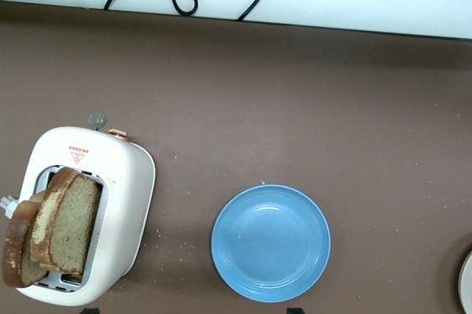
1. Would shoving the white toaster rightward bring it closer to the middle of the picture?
yes
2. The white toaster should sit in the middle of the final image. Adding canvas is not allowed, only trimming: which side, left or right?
right
